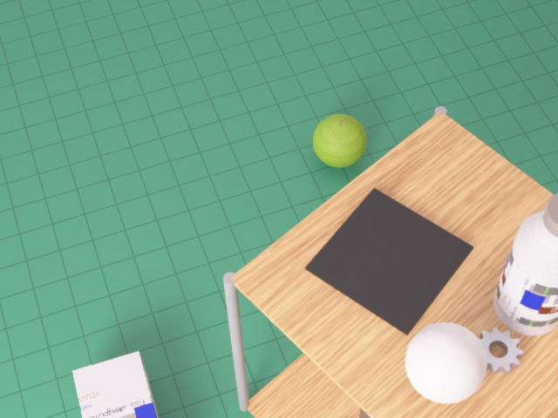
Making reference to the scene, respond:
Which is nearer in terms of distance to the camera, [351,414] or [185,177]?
[351,414]

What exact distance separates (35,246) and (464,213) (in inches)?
20.81

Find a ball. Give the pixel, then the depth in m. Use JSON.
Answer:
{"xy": [445, 362], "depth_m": 0.625}

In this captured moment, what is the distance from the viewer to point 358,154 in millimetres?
1086

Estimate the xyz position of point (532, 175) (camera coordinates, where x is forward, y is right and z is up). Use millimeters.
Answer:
(1106, 304, 40)

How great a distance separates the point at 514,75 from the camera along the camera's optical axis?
1.195 metres

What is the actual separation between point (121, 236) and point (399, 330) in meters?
0.461

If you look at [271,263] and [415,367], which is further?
[271,263]

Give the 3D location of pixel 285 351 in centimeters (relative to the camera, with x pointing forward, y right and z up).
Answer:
(98.2, 0.7, -15.2)

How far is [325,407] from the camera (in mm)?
941

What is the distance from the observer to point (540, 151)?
44.34 inches

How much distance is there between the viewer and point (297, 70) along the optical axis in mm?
1205

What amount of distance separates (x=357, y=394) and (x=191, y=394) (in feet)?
1.072

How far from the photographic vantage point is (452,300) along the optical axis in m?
0.712

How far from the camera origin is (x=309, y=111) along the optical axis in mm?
1166

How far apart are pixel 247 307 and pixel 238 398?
119mm

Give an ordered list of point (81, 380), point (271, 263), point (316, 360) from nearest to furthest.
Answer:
point (316, 360) → point (271, 263) → point (81, 380)

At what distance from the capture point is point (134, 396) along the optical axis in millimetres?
889

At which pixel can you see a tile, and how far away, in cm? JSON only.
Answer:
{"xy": [390, 260], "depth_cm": 72.9}
